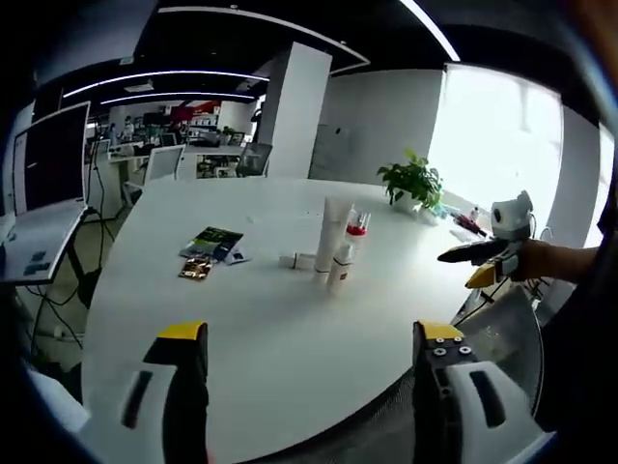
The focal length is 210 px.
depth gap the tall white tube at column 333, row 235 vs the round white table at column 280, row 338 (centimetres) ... 9
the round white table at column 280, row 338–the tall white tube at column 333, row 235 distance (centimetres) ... 21
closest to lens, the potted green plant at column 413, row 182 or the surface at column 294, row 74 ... potted green plant at column 413, row 182
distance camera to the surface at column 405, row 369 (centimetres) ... 25
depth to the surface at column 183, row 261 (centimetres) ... 39
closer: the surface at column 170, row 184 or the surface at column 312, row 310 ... surface at column 312, row 310
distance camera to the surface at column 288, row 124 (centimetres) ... 265
